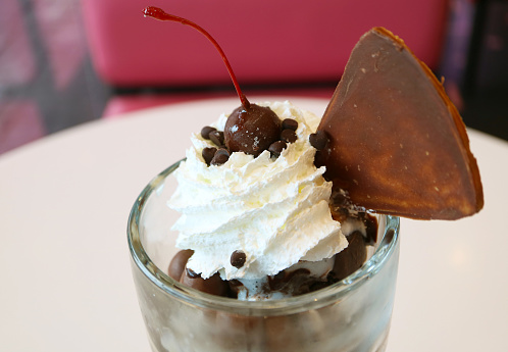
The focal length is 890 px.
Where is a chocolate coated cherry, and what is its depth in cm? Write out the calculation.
Position in the image: (245, 117)
Edge pixels: (153, 6), (266, 149)
Apparent span = √((266 - 153)² + (149 - 6)²) = 182 px
True span ≈ 6.3 cm
Depth = focal length × true span / apparent span = 890 × 6.3 / 182 = 30.8 cm
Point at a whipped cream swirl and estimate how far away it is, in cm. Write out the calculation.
Position in the image: (256, 207)
Edge pixels: (172, 228), (329, 187)
Apparent span = √((329 - 172)² + (228 - 187)²) = 162 px
True span ≈ 5.5 cm
Depth = focal length × true span / apparent span = 890 × 5.5 / 162 = 30.2 cm
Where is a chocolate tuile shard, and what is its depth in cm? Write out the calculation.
Position in the image: (398, 136)
Edge pixels: (353, 50), (449, 219)
Apparent span = √((449 - 353)² + (219 - 50)²) = 194 px
True span ≈ 6.3 cm
Depth = focal length × true span / apparent span = 890 × 6.3 / 194 = 28.9 cm
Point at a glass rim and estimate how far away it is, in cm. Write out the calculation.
Position in the image: (241, 304)
Edge pixels: (131, 255), (375, 273)
Apparent span = √((375 - 131)² + (273 - 255)²) = 245 px
True span ≈ 7.7 cm
Depth = focal length × true span / apparent span = 890 × 7.7 / 245 = 28.0 cm
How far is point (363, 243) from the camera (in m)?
0.31
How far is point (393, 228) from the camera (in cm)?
29.8
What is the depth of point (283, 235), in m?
0.29
